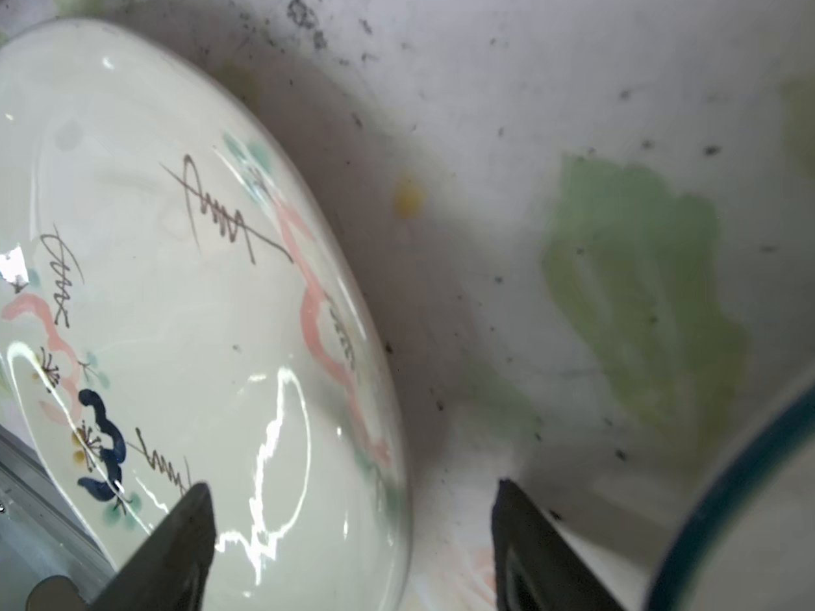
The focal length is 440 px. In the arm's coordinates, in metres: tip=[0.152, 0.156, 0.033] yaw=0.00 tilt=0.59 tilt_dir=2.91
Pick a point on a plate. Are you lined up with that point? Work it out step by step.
Plate: at (180, 327)
Going straight down, the gripper lands at: (380, 461)
Gap right in the picture ~ -0.073 m
Gap up in the picture ~ 0.013 m
Picture right, in the arm's axes = (cos(yaw), sin(yaw)) = (cos(0.00), sin(0.00)) = (1.000, 0.000)
Picture up, in the arm's axes = (-sin(yaw), cos(yaw)) = (0.000, 1.000)
Move = gap right * picture right + gap up * picture up = -0.073 * (1.000, 0.000) + 0.013 * (0.000, 1.000) = (-0.073, 0.013) m
Goal = tip + move = (0.152, 0.156) + (-0.073, 0.013) = (0.079, 0.169) m
Distance to move = sqrt((-0.073)**2 + 0.013**2) = 0.074 m
Lined up (within 0.02 m)? 0.074 >= 0.02, so no
